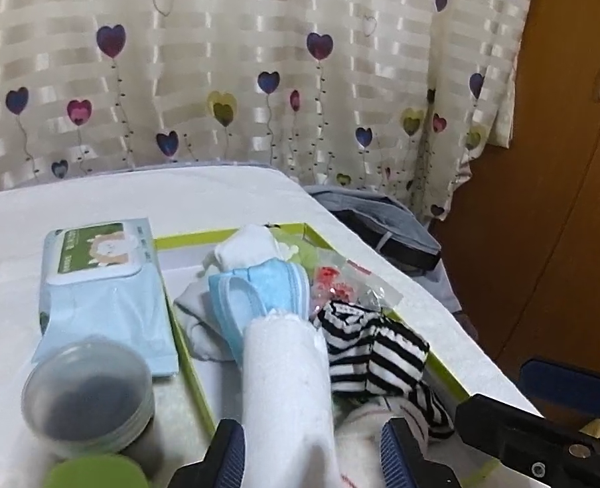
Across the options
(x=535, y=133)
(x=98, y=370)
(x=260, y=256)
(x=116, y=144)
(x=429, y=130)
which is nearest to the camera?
(x=98, y=370)

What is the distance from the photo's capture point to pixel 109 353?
0.19 meters

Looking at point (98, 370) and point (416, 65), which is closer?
point (98, 370)

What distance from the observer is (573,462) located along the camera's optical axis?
0.08 meters

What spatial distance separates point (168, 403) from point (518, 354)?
1.01m

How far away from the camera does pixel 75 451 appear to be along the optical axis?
13.8 cm

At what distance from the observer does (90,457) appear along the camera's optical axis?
0.444 feet

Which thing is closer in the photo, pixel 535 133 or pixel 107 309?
pixel 107 309

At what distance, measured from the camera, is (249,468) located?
0.15 m

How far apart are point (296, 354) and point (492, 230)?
97.5cm

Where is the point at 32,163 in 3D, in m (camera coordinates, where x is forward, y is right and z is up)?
(0.603, -0.465, 0.164)

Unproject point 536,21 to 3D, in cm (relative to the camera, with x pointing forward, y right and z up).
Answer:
(79.2, 57.0, 59.3)

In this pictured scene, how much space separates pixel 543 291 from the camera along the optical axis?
0.88 metres

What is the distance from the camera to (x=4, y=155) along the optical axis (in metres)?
0.56

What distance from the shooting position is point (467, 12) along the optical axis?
81.2 cm

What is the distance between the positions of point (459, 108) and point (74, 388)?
977mm

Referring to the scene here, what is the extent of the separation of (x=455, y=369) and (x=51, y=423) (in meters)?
0.28

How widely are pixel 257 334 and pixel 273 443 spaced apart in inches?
2.37

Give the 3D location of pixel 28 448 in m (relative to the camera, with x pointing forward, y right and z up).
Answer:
(0.182, -0.166, -0.112)

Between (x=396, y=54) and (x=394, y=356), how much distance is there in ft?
2.78

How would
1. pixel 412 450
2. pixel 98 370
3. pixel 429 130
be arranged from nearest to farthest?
pixel 412 450, pixel 98 370, pixel 429 130

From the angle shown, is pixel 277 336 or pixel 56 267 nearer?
pixel 277 336

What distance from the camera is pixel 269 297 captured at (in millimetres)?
224
